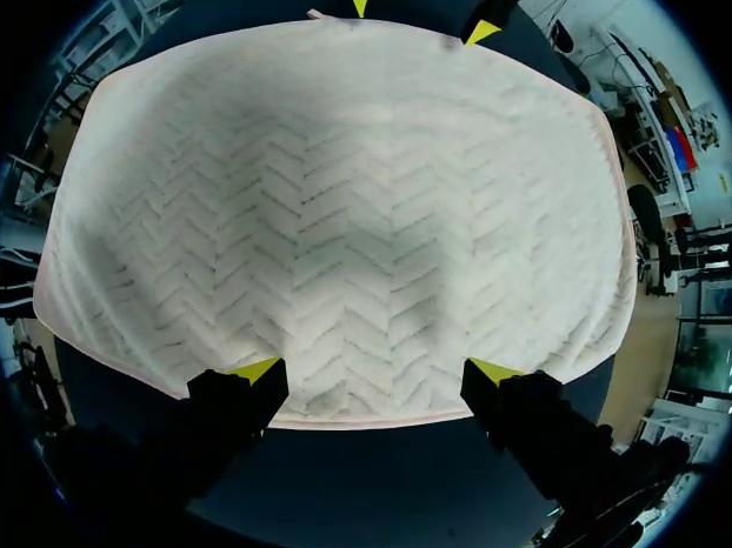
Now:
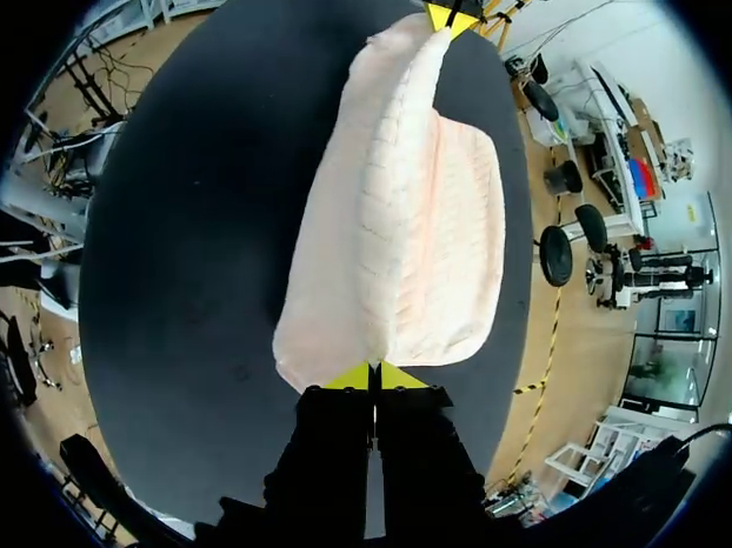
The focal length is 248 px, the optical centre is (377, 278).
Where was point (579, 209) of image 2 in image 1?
[630, 192]
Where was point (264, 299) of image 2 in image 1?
hidden
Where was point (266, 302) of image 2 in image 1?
hidden
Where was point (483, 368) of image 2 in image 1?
hidden
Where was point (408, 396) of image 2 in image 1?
on the gripper
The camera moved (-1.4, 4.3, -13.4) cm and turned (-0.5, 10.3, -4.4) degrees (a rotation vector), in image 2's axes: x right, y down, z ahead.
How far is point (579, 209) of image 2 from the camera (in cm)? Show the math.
In image 1: (630, 192)
Lens distortion: too large to triangulate
Depth ≈ 83.4 cm
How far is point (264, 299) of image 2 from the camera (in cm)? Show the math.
In image 1: hidden, so can't triangulate
Depth ≈ 23.8 cm
